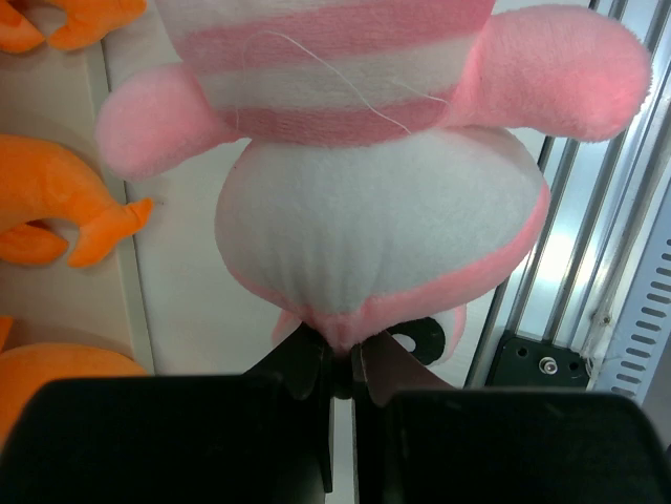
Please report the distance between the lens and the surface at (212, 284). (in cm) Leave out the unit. 33.1
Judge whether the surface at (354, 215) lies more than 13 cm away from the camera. no
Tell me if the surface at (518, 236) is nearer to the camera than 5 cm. no
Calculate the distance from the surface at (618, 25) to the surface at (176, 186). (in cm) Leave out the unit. 30.7
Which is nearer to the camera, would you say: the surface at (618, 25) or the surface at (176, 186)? surface at (618, 25)
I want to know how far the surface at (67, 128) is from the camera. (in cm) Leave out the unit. 29.9
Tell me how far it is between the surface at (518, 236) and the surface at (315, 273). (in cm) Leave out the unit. 5.1
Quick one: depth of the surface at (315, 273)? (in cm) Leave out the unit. 9.5
